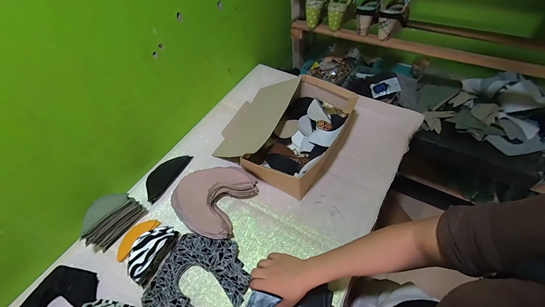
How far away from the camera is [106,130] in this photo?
55.7 centimetres

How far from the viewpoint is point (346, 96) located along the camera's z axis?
697 millimetres

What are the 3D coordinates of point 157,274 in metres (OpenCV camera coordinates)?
(-0.242, 0.255, 0.515)

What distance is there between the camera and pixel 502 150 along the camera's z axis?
0.775m

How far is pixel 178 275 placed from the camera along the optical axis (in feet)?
1.693

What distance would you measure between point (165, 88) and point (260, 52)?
1.620 feet

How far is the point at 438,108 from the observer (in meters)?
0.887

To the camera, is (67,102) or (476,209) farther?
(67,102)

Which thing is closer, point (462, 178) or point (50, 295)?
point (50, 295)

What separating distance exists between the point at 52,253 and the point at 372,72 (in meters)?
1.147

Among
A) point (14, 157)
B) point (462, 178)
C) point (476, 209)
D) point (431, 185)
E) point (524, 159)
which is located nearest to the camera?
point (476, 209)

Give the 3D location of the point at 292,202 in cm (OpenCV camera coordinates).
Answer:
(5.1, 12.5, 62.8)

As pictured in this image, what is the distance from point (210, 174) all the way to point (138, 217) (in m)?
0.204

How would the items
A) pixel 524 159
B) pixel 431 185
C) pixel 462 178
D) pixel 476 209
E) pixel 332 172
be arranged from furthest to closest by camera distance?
pixel 431 185
pixel 462 178
pixel 524 159
pixel 332 172
pixel 476 209

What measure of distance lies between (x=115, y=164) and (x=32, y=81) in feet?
0.756

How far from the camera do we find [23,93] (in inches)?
16.61

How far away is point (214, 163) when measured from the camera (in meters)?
0.718

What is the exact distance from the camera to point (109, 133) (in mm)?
564

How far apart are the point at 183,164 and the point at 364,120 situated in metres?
0.555

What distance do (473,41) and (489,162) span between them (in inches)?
15.71

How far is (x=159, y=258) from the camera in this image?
55.8cm

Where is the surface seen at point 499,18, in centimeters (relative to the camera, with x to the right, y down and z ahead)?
(78.1, -46.2, 84.1)

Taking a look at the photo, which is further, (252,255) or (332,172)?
(332,172)
